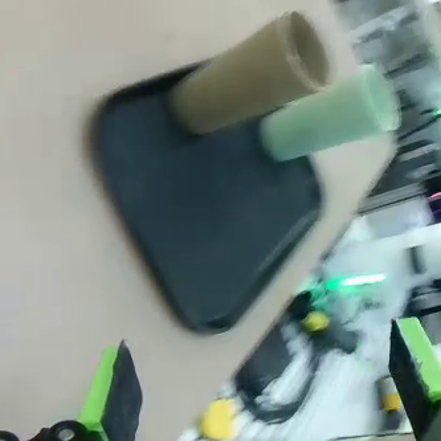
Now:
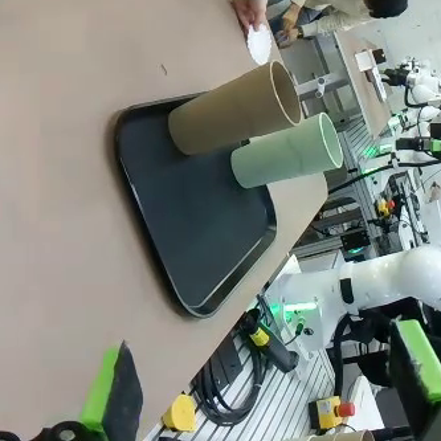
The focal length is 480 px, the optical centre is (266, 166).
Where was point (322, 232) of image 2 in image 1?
[401, 177]
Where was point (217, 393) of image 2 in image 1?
[262, 391]
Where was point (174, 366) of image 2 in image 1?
[184, 392]
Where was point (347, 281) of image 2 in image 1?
[417, 249]
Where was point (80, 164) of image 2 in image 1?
[46, 173]
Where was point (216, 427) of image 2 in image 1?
[260, 427]
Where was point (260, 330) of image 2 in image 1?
[312, 314]
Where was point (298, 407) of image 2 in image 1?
[361, 388]
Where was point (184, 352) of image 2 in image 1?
[199, 374]
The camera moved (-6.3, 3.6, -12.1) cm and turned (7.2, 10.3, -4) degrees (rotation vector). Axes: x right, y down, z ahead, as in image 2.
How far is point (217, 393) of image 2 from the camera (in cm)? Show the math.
Same point in image 1: (262, 391)
Lens distortion: too large to triangulate
Depth ≈ 73.2 cm
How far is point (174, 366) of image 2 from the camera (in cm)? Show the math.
Same point in image 1: (184, 392)
Lens distortion: too large to triangulate
Depth ≈ 47.9 cm
